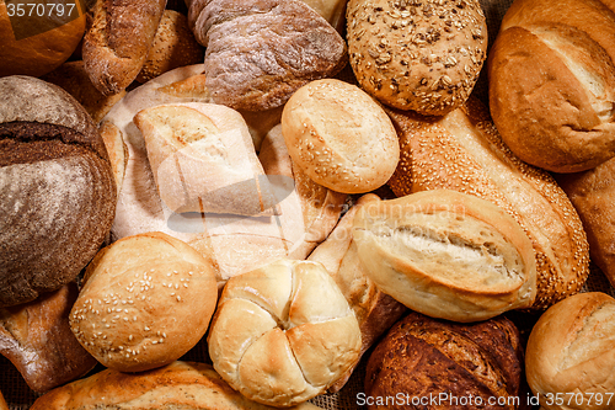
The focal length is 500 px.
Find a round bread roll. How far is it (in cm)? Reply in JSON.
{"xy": [447, 255], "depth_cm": 30.4}
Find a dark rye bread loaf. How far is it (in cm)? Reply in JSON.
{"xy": [445, 365], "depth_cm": 30.5}
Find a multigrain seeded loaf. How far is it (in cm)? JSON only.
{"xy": [497, 182], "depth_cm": 35.2}
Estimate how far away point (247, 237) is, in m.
0.348
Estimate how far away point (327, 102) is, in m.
0.326
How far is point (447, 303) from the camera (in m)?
0.307
